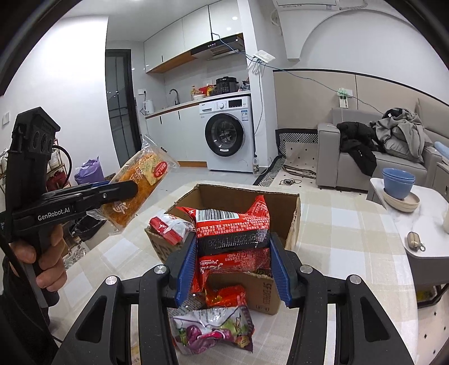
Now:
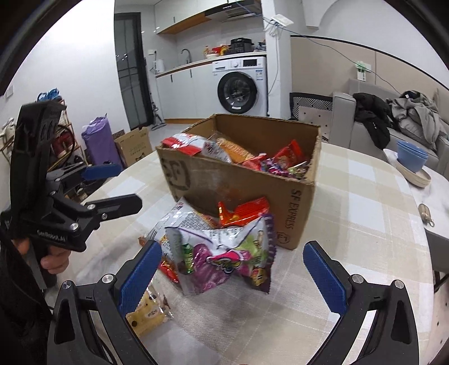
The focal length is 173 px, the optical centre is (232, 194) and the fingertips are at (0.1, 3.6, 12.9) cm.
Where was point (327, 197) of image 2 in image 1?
[308, 257]
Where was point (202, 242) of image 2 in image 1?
[193, 324]
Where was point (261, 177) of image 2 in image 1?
[235, 273]
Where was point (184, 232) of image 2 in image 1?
[178, 320]
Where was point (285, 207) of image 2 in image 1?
[260, 292]
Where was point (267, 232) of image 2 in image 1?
[244, 315]
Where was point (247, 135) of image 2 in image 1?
[231, 205]
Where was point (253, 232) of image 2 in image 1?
[232, 318]
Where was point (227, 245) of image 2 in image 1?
[213, 324]
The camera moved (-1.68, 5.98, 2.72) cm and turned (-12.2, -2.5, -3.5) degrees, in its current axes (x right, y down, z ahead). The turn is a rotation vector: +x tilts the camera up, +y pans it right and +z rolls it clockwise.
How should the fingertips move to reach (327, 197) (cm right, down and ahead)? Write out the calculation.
In image 1: (308, 257)
Lens distortion: too large to triangulate
Depth ≈ 26.5 cm
Right of the camera ≈ 16.4 cm
Down from the camera ≈ 0.6 cm
Offset = (right, down, depth) - fingertips = (16.4, 0.6, 26.5) - (0.1, 3.6, 12.9) = (16.3, -3.0, 13.6) cm
Is that point where the fingertips would close? no
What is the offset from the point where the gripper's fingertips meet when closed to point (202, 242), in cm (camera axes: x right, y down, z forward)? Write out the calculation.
In image 1: (193, 324)
Lens distortion: too large to triangulate
Depth ≈ 13.5 cm
Right of the camera ≈ -2.4 cm
Down from the camera ≈ 3.9 cm
Offset = (right, down, depth) - fingertips = (-2.4, 3.9, 13.5) - (0.1, 3.6, 12.9) = (-2.5, 0.3, 0.6) cm
Is that point where the fingertips would close? maybe
